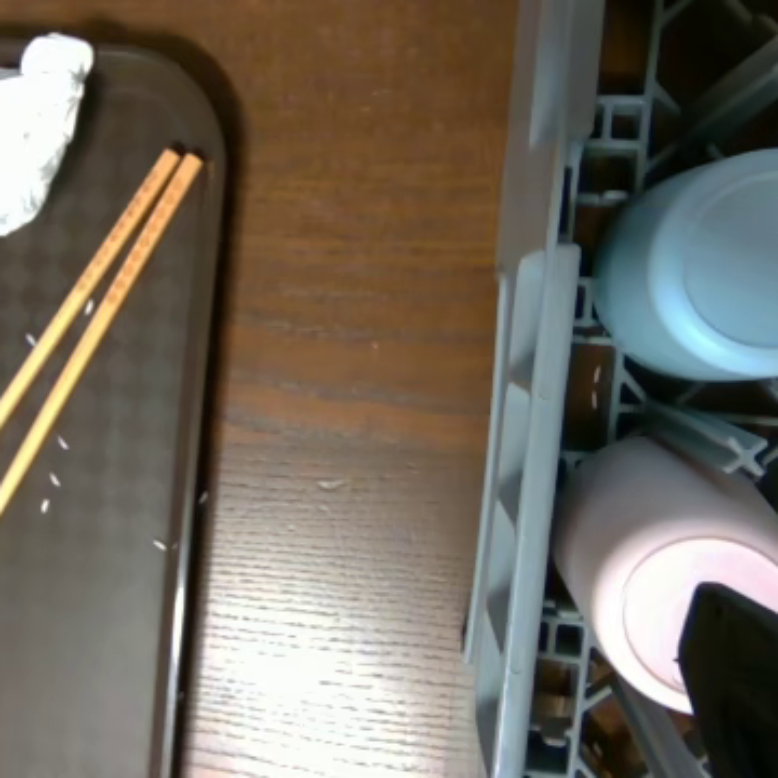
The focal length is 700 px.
gap between jaw tips and the light blue cup (inches)? Just the number.
Answer:
5.8
